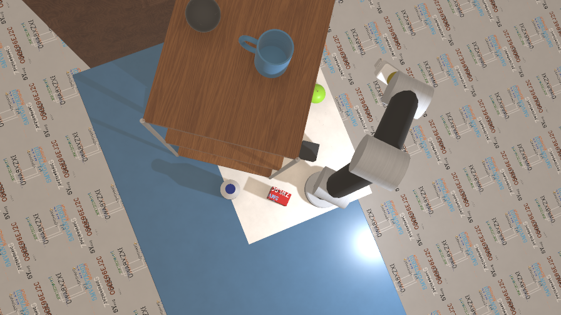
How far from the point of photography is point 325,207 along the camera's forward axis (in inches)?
60.50

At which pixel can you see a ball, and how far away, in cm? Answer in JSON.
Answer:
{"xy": [203, 15], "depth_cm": 87.5}

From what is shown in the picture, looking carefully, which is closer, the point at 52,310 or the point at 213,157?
the point at 213,157

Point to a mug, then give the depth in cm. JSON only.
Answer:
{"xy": [271, 50], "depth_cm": 94.3}

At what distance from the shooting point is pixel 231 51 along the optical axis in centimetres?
93.9

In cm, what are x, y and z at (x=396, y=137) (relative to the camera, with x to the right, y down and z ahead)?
(25.7, -4.4, 106.1)

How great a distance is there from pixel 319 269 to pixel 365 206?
3.132ft

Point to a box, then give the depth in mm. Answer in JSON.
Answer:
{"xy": [278, 196], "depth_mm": 1491}

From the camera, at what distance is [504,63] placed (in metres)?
2.605

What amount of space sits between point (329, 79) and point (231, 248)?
125.9 centimetres

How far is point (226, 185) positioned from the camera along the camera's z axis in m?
1.411

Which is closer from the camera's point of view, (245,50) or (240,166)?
(245,50)

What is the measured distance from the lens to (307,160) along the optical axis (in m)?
1.563

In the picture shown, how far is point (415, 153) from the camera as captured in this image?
2500 millimetres

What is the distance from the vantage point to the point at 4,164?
2.278 m

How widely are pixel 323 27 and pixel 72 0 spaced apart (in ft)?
2.846

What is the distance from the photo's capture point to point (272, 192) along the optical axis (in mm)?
1490

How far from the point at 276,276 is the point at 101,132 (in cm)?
71.7

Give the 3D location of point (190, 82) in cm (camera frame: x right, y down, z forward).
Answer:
(-17.4, -14.5, 92.4)

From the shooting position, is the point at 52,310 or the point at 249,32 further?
the point at 52,310

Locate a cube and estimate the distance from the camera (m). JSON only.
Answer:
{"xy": [308, 151], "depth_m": 1.526}
